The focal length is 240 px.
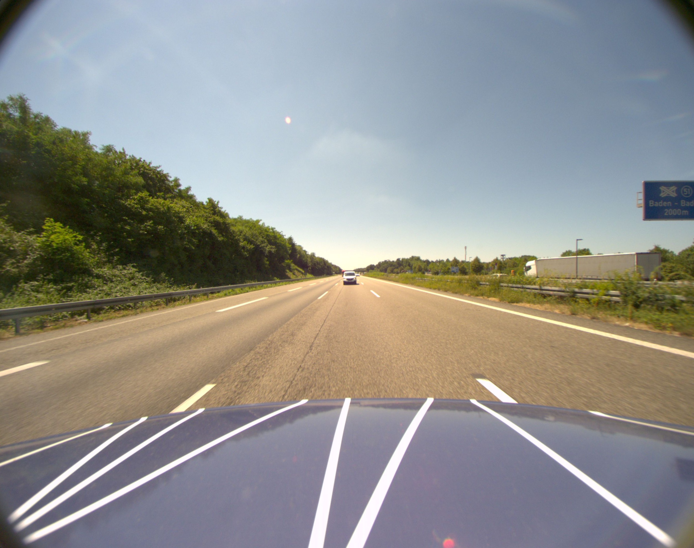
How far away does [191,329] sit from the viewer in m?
7.79

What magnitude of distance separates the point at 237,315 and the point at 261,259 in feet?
113

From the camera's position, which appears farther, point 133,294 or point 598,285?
point 133,294

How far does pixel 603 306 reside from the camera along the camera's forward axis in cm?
788

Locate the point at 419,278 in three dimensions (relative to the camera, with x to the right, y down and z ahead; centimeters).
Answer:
(858, 20, 2940)

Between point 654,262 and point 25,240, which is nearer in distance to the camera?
point 25,240

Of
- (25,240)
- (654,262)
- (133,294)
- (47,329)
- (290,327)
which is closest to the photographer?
(290,327)

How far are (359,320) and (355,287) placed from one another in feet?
57.9

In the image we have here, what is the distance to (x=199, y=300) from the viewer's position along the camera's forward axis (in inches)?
658

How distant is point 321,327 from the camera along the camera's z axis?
752 centimetres

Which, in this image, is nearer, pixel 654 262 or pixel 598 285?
pixel 598 285

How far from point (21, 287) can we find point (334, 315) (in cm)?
1251

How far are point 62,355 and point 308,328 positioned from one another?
5562 millimetres

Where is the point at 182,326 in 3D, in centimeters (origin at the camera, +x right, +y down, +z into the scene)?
(-565, 169, 831)

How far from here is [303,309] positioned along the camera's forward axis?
11460mm

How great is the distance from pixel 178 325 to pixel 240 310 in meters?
3.28

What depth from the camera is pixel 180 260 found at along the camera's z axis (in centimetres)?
2145

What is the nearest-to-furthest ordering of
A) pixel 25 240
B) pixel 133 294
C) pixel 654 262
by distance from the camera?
pixel 25 240 → pixel 133 294 → pixel 654 262

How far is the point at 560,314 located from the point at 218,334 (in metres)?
11.0

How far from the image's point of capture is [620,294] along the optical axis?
7181mm

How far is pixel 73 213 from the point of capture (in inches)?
644

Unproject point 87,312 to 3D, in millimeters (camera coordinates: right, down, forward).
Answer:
(-9462, 1281, 8837)

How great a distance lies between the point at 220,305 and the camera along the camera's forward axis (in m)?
13.6
